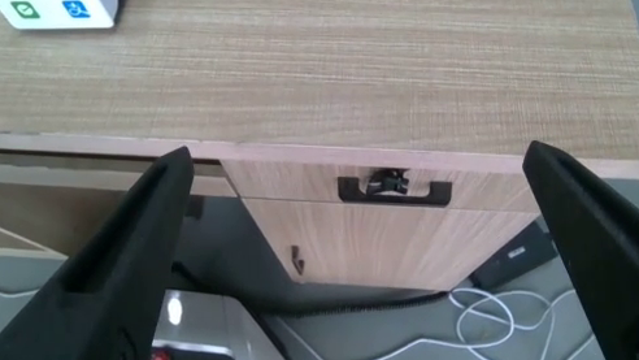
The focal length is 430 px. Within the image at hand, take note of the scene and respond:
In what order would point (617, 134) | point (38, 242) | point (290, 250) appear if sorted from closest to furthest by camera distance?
point (617, 134), point (290, 250), point (38, 242)

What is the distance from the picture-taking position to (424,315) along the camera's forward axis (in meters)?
1.00

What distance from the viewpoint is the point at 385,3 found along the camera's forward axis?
1.309 ft

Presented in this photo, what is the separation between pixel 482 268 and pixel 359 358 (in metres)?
0.35

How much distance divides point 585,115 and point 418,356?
776mm

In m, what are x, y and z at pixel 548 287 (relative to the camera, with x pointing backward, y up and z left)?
(-0.995, -0.255, -0.544)

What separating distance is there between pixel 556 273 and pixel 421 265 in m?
0.50

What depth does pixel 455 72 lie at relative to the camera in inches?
14.23

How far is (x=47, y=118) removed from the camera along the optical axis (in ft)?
1.16

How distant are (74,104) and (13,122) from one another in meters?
0.05

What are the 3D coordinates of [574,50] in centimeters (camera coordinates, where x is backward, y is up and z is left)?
(-36.6, 11.3, -22.3)

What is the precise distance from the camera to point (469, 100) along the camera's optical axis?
1.143 ft

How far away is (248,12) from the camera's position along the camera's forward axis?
0.40m

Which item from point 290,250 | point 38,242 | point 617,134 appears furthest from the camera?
point 38,242

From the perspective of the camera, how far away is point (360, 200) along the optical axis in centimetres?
42.5

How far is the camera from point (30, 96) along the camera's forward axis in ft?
1.19

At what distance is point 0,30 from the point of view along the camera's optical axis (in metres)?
0.40

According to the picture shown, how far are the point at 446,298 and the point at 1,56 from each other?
951 mm

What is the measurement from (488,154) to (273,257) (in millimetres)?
743

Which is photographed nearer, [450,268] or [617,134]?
[617,134]

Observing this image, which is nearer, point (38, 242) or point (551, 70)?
point (551, 70)

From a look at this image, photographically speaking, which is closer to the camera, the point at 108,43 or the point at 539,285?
the point at 108,43

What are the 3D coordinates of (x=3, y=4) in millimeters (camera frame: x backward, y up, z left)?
(-370, 152, 274)
